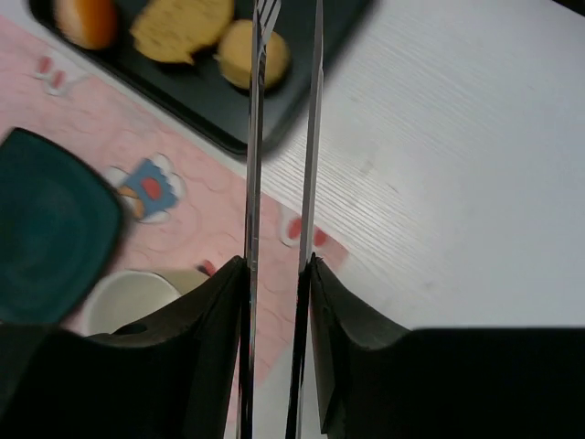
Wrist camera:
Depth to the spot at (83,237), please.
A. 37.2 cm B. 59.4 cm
A. 37.2 cm
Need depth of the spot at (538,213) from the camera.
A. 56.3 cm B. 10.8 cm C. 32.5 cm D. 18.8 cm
C. 32.5 cm
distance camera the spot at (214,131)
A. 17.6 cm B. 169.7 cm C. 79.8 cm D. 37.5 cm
D. 37.5 cm
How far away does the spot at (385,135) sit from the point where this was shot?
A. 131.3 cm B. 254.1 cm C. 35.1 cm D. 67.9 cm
C. 35.1 cm
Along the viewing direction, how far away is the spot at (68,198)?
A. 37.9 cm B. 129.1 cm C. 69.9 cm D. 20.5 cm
A. 37.9 cm
